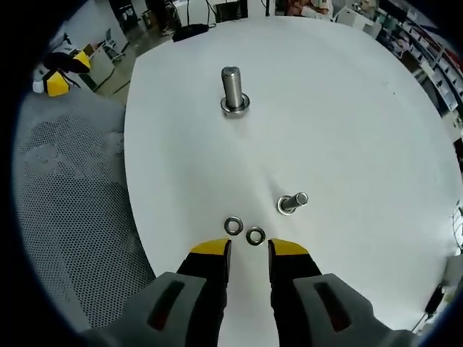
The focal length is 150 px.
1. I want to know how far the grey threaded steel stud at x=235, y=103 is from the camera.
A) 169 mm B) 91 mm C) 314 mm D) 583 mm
A) 169 mm
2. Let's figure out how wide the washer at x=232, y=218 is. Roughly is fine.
20 mm
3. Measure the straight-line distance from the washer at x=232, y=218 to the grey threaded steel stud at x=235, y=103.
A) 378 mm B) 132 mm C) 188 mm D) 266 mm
B) 132 mm
